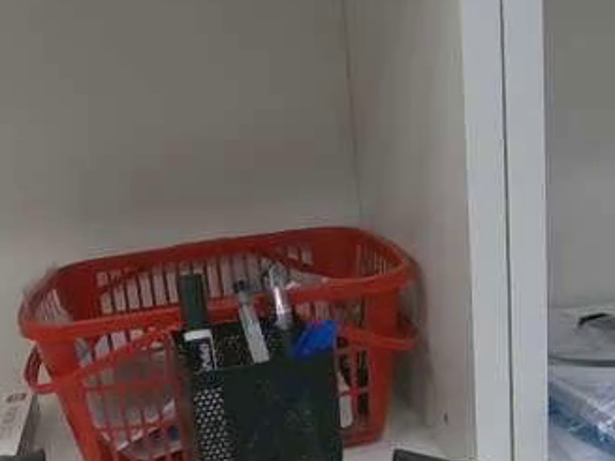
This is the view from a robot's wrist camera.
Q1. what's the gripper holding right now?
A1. nothing that can be seen

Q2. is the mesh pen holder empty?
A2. no, it has some pens and markers in it.

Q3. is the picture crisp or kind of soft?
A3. kind of soft and blurry

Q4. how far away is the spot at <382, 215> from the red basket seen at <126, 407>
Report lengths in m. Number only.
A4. 0.228

